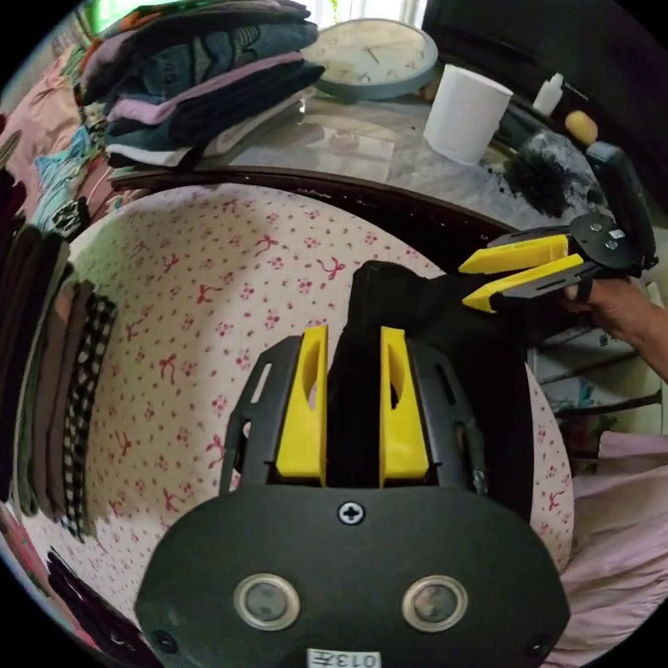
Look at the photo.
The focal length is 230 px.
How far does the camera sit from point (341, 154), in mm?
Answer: 296mm.
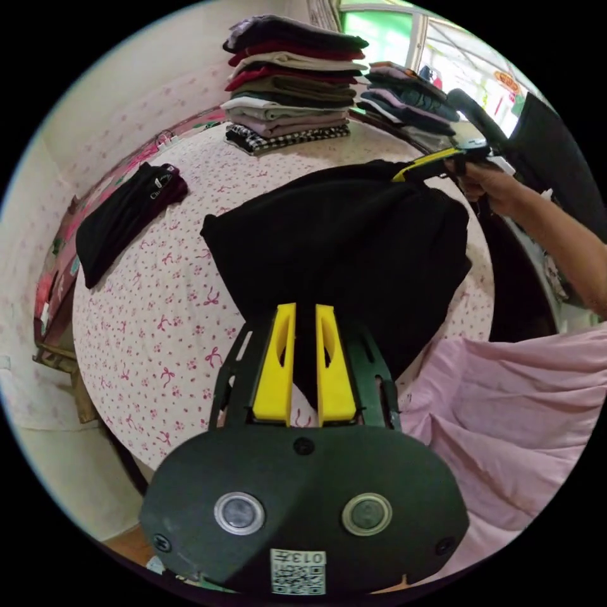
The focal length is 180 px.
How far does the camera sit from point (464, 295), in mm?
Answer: 263mm.
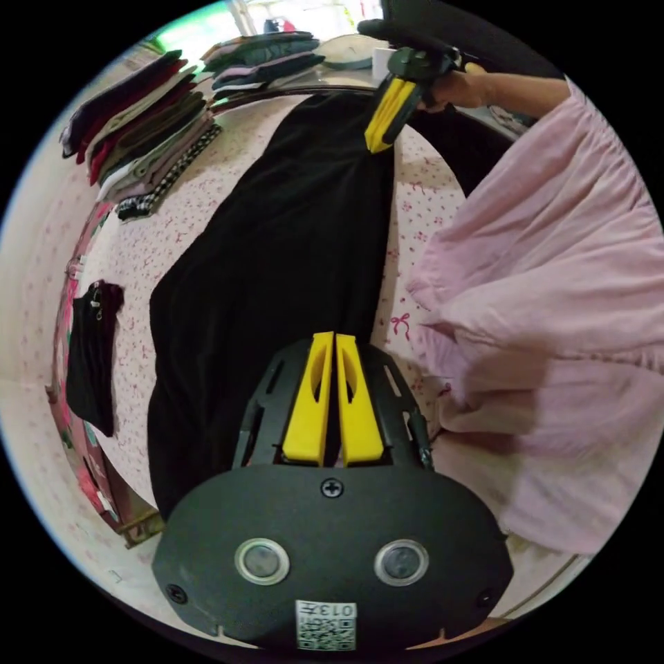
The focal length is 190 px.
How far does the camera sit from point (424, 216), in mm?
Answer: 250mm.
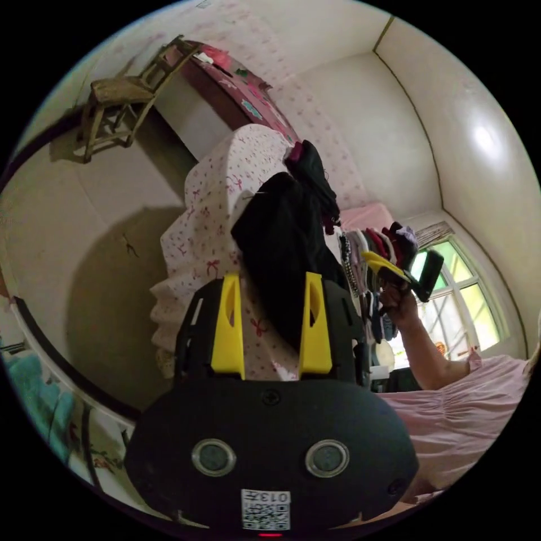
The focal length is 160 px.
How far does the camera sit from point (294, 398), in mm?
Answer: 45mm.
